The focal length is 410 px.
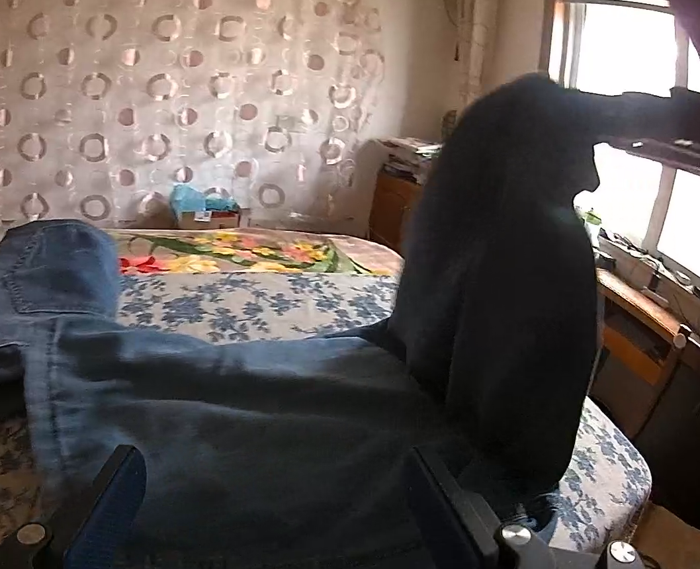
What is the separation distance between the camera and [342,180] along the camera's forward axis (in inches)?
89.08

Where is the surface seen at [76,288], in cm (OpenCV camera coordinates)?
(-25.0, -0.5, 31.8)

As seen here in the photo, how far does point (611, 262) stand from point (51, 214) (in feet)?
8.35

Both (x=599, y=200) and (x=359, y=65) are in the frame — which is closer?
(x=599, y=200)

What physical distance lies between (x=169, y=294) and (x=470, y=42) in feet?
7.30

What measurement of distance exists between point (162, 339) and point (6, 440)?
139 mm

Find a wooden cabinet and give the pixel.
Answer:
(640, 333)

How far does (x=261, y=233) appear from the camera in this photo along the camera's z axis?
1.49 m

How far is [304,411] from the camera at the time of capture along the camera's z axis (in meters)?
0.25

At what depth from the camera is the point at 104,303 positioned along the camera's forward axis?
326 mm

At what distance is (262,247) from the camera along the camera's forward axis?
1.36 meters

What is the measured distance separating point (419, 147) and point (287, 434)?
2.08m

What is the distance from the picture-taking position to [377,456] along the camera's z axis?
0.762 ft

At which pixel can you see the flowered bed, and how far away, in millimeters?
(270, 302), 461 millimeters

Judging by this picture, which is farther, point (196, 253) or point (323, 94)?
point (323, 94)

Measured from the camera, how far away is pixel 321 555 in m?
0.17

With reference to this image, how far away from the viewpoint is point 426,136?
2425 mm

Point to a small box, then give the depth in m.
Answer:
[208, 217], 1.809 m

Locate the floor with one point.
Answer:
(660, 538)

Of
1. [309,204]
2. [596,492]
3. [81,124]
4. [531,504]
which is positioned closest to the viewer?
[531,504]

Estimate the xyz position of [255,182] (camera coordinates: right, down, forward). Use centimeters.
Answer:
(-47.6, -54.4, 205.7)
